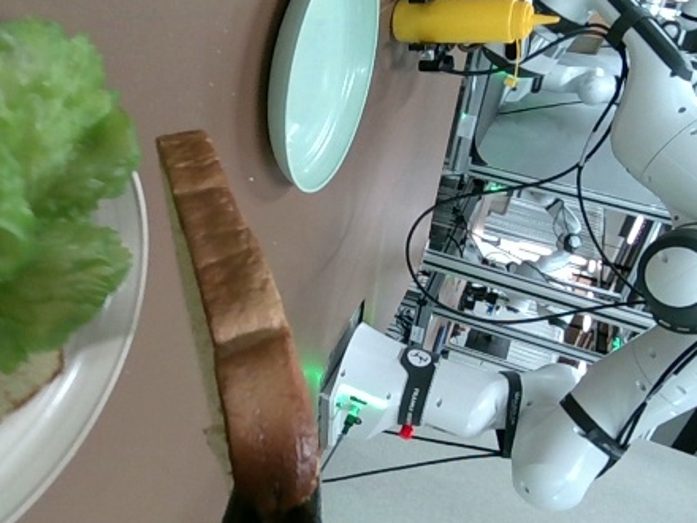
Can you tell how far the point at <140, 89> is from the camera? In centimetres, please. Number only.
31.7
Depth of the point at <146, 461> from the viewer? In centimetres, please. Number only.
43.9
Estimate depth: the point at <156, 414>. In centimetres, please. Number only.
43.5
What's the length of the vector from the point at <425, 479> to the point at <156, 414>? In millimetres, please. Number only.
880
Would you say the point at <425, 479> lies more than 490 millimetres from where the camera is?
yes
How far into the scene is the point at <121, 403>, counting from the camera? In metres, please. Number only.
0.384
